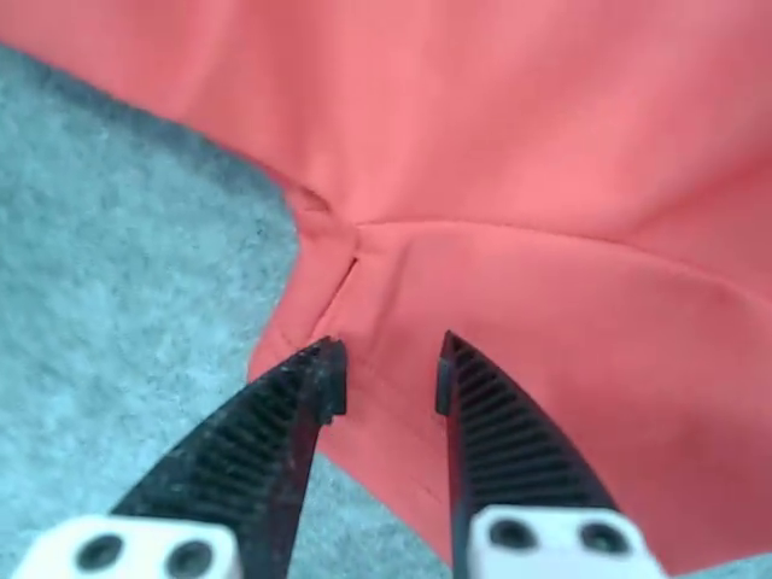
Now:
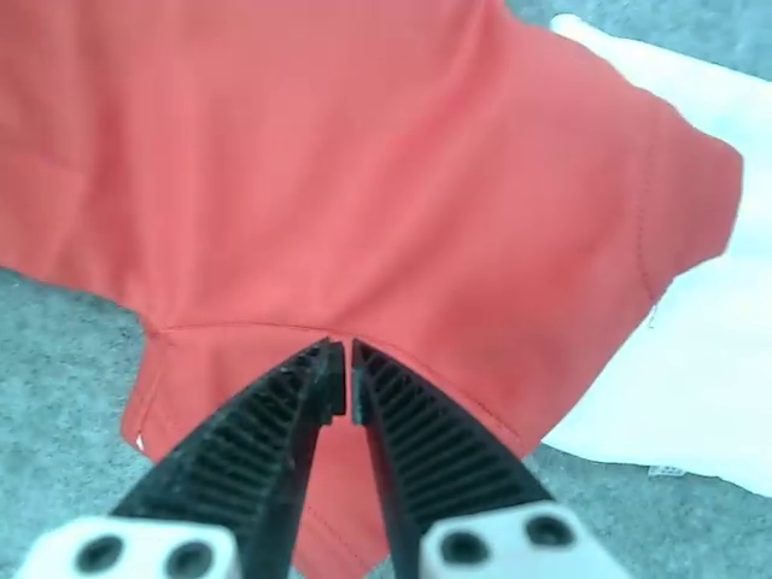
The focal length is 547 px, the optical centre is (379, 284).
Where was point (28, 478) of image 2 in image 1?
[111, 426]
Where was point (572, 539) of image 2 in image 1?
on the gripper
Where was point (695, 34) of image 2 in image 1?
out of view
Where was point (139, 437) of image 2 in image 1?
hidden
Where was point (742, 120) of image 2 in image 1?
out of view
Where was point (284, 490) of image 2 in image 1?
on the gripper
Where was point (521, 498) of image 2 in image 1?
on the gripper
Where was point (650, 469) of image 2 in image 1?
out of view
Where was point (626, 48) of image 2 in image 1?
out of view
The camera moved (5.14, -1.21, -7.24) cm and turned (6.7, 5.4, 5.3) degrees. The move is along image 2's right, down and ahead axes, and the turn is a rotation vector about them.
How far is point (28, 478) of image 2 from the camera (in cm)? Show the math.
Match in image 1: (111, 426)
Lens distortion: small
Without the rotation = (111, 426) rotated by (-6.7, -5.4, -5.3) degrees = (50, 536)
Shift in y = 536 - 478 = 58 px
Pixels from centre = 536 - 284 = 252 px
Depth = (focal length × move down - pixels from centre × move ahead) / shift = (547 × (-1.21) - 252 × (-7.24)) / 58 = (-661.87 - (-1824.48)) / 58 = 1162.61 / 58 = 20.0 cm
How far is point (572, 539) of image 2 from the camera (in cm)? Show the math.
Match in image 1: it moves with the camera, so can't triangulate
Depth ≈ 7.6 cm
